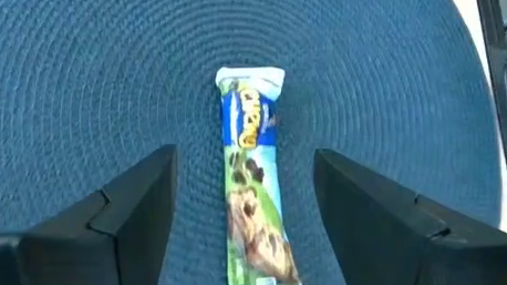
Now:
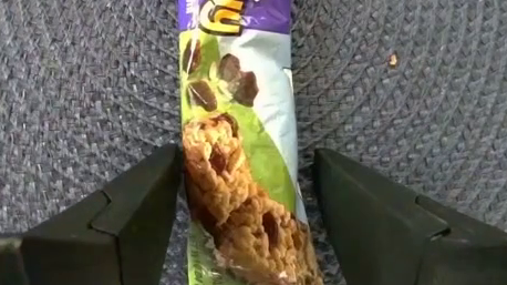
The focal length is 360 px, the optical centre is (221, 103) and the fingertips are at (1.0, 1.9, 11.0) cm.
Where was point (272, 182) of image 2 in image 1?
[273, 222]
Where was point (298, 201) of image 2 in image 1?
[283, 231]
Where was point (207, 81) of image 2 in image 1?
[241, 170]
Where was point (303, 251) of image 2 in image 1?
[288, 254]
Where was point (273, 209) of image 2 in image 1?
[273, 233]
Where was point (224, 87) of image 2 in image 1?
[249, 173]
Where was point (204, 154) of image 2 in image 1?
[240, 206]
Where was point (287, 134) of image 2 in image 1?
[277, 198]
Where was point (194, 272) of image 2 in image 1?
[231, 270]
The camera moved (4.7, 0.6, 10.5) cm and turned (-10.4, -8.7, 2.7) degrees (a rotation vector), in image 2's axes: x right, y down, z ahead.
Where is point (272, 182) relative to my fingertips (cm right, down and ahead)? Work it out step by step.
Same point in image 1: (273, 222)
Lens distortion: small
Corrected for the turn = (273, 222) rotated by (10.4, 8.7, -2.7) degrees = (331, 152)
Disparity in x = 331 - 272 = 59 px
Pixels from centre = 331 - 221 = 110 px
Depth = (focal length * move right - pixels from centre * move ahead) / disparity = (360 * 4.7 - 110 * 10.5) / 59 = (1692 - 1155) / 59 = 537 / 59 = 9.1 cm
Right of the camera = (x - centre x) * depth / focal length = (272 - 221) * 9.1 / 360 = 1.3 cm
Down from the camera = (y - centre y) * depth / focal length = (182 - 103) * 9.1 / 360 = 2.0 cm
Offset = (right, down, depth) - fingertips = (1.3, 2.0, 9.1) - (1.0, 1.9, 11.0) = (0.3, 0.1, -1.9) cm
Would closing now pinch that exact spot? yes
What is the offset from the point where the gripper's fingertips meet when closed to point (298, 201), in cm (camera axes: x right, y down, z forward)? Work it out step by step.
Same point in image 1: (283, 231)
Lens distortion: small
Corrected for the turn = (283, 231) rotated by (10.4, 8.7, -2.7) degrees = (342, 160)
Disparity in x = 342 - 298 = 44 px
Pixels from centre = 342 - 221 = 121 px
Depth = (focal length * move right - pixels from centre * move ahead) / disparity = (360 * 4.7 - 121 * 10.5) / 44 = (1692 - 1270.5) / 44 = 421.5 / 44 = 9.6 cm
Right of the camera = (x - centre x) * depth / focal length = (298 - 221) * 9.6 / 360 = 2.1 cm
Down from the camera = (y - centre y) * depth / focal length = (201 - 103) * 9.6 / 360 = 2.6 cm
Offset = (right, down, depth) - fingertips = (2.1, 2.6, 9.6) - (1.0, 1.9, 11.0) = (1.1, 0.7, -1.4) cm
Would closing now pinch that exact spot? yes
